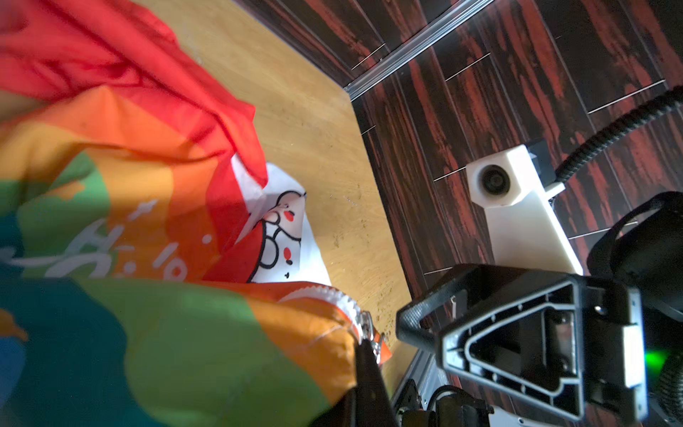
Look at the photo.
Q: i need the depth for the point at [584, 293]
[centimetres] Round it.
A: 13 cm.
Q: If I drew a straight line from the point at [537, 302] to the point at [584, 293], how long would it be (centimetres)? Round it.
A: Around 3 cm, point to point.
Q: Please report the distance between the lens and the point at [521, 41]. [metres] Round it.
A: Roughly 0.56 m.
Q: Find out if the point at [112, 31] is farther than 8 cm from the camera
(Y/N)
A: Y.
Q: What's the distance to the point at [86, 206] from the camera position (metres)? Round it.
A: I'd say 0.15 m.
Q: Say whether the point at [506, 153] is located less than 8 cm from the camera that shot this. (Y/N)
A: N.
